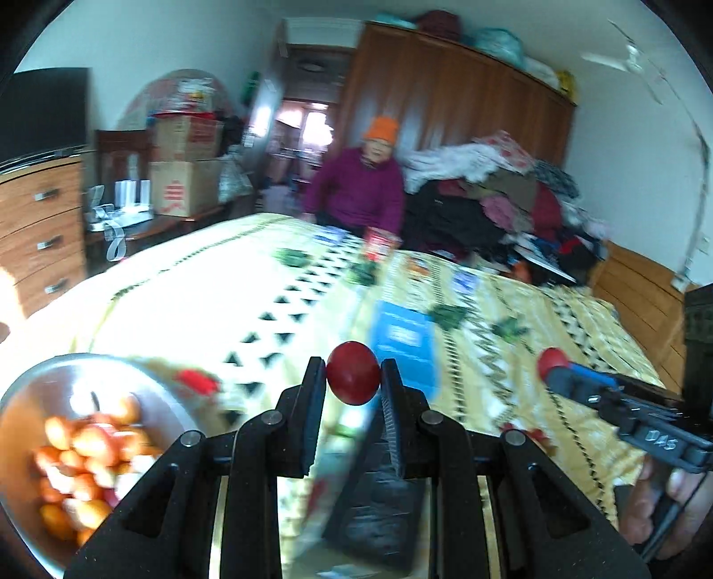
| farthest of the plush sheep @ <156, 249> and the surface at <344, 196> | no plush sheep in this image |
